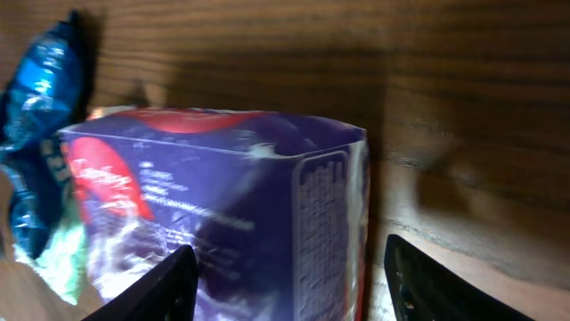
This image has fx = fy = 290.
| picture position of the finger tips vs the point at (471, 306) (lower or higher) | Higher. |
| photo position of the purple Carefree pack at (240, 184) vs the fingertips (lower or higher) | Higher. |
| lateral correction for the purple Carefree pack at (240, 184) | Left. |
